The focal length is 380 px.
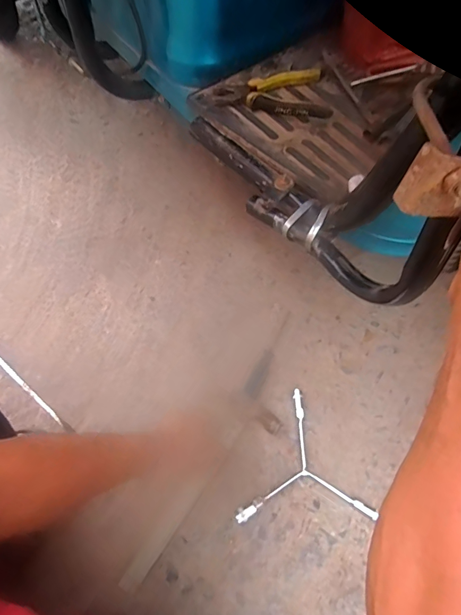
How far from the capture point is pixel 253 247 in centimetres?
84.5

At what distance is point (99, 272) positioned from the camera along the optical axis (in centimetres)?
81.8

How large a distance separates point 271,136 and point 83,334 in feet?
1.65

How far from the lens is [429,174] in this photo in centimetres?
24.2

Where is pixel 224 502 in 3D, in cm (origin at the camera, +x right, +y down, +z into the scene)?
(-0.9, 31.2, 60.9)

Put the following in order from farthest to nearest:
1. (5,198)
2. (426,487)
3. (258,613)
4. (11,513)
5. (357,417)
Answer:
(5,198)
(357,417)
(258,613)
(11,513)
(426,487)

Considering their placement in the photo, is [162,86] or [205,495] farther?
[162,86]

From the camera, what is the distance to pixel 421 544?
236 mm

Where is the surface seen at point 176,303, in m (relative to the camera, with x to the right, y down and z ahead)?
(-0.112, -0.008, 0.789)

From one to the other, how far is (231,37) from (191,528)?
77.1 centimetres

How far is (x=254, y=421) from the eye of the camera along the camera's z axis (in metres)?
0.66

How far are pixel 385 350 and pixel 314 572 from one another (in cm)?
39.5

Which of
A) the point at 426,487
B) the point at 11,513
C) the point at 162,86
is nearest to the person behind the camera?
the point at 426,487

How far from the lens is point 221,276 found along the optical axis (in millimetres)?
820

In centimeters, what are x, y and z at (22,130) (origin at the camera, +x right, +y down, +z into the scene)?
(-55.4, -46.9, 101.2)

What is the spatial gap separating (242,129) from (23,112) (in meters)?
0.79

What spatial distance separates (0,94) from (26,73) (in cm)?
10.4

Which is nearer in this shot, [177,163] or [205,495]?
[205,495]

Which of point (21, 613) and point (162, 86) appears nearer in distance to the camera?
point (21, 613)

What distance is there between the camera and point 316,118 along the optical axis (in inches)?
23.74

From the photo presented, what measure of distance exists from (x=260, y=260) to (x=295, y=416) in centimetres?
33.9

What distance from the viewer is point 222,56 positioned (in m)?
0.62

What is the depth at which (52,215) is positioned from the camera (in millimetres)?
877
